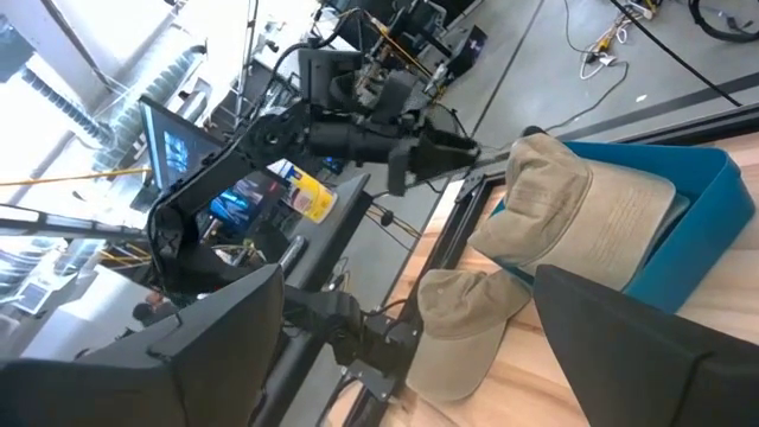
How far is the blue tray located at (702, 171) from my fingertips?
Approximately 37.9 cm
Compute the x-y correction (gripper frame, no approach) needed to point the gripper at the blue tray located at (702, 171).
Right: 28.7 cm; down: 2.8 cm
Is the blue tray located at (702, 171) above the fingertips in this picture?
Yes
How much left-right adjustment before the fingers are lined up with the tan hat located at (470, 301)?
Right: 11.1 cm
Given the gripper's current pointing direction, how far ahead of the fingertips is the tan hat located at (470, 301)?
Approximately 33.7 cm
